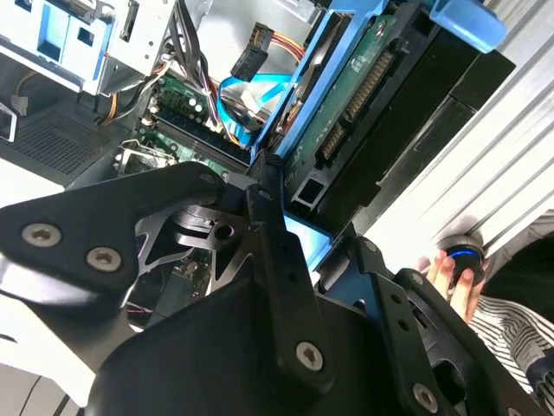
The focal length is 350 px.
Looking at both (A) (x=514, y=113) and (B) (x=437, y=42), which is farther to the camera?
(A) (x=514, y=113)

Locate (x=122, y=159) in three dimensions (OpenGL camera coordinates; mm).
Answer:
(-192, 60, -431)

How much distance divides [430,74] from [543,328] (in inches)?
30.86

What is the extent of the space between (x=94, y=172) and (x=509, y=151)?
504 millimetres

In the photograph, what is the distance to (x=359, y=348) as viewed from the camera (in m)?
0.078

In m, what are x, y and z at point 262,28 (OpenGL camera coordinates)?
(-0.009, 0.130, -0.249)

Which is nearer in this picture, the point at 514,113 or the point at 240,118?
the point at 240,118

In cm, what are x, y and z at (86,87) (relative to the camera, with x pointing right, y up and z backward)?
(-14.7, 9.2, -26.5)

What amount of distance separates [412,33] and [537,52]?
1.263 ft

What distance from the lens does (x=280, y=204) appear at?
0.116m

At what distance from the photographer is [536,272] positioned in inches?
27.38

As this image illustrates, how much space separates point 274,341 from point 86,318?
0.036 m

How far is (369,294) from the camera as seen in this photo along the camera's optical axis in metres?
0.095

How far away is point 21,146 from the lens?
0.332m

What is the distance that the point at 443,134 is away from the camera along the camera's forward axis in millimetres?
251

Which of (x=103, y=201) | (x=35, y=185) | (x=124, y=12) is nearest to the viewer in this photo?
(x=103, y=201)

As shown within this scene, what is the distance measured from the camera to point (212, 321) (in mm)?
70

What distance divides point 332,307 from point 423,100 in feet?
0.224

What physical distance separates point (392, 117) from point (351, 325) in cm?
6.5

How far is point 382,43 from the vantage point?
0.347ft

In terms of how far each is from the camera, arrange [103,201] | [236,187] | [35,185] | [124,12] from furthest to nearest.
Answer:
[35,185]
[124,12]
[236,187]
[103,201]

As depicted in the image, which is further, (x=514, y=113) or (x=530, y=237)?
(x=530, y=237)

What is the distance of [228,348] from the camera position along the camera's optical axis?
6.6 centimetres
